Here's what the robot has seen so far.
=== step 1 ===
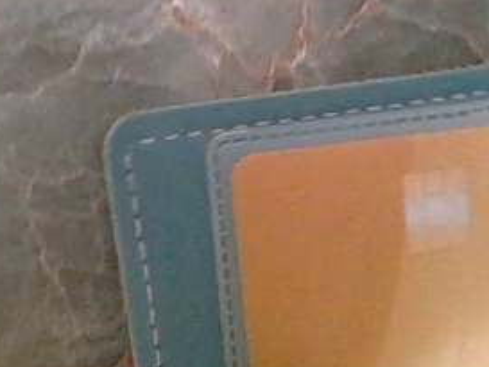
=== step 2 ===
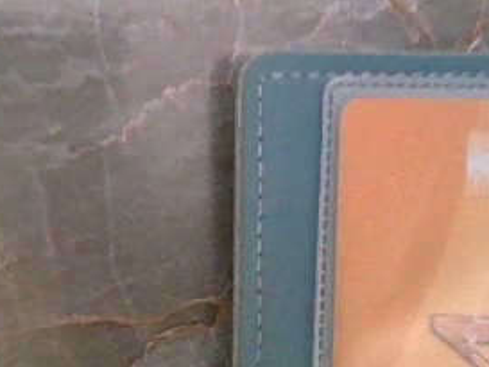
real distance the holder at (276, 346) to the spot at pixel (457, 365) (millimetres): 31
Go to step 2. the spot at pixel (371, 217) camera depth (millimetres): 115
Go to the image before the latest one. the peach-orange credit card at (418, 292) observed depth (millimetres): 97
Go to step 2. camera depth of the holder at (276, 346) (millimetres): 118
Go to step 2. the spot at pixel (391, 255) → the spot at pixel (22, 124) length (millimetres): 62
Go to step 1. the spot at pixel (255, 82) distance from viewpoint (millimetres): 94
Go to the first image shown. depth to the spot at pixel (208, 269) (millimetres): 93
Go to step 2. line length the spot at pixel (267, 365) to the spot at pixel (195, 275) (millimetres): 20
